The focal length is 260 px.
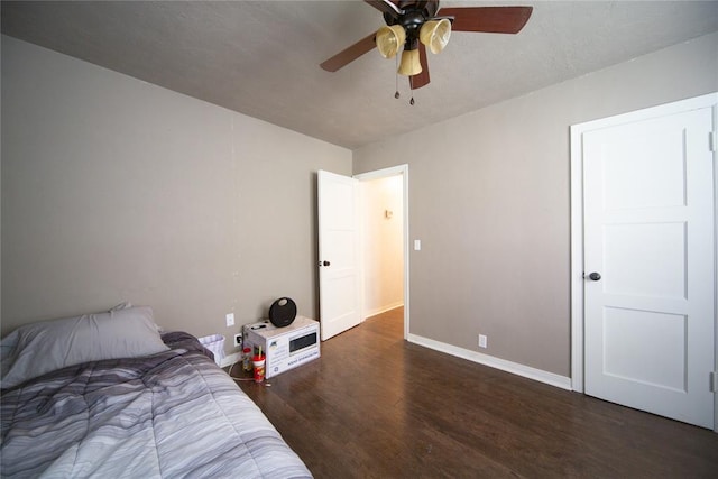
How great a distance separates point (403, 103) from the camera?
8.05 feet

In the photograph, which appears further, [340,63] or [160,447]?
[340,63]

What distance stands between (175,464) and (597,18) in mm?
2930

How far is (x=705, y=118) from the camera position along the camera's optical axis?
1.68 m

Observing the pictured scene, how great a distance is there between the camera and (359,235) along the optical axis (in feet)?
12.0

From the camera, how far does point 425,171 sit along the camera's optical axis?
3.01m

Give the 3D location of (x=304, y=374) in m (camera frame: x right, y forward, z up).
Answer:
(-0.50, 2.41, -1.25)

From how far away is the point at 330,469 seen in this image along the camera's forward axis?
1.43 m

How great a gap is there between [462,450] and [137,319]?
2.24 metres

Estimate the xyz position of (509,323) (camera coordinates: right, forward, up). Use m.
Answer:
(1.41, 2.43, -0.79)

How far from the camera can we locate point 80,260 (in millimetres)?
1858

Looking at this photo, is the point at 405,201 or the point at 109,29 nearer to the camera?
the point at 109,29

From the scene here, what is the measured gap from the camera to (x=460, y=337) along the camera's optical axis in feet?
9.01

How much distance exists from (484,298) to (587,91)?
6.30 ft

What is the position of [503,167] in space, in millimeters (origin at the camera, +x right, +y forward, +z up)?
(1371, 2473, 683)

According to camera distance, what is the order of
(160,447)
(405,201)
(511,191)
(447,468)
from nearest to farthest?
(160,447) < (447,468) < (511,191) < (405,201)

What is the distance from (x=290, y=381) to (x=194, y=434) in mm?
1432

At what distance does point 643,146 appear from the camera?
186cm

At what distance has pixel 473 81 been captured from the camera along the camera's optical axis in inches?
83.7

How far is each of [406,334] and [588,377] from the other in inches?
65.5

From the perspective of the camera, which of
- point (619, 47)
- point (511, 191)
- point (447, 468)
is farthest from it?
point (511, 191)

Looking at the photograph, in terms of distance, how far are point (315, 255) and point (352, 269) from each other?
0.55 m

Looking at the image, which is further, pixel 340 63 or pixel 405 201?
pixel 405 201
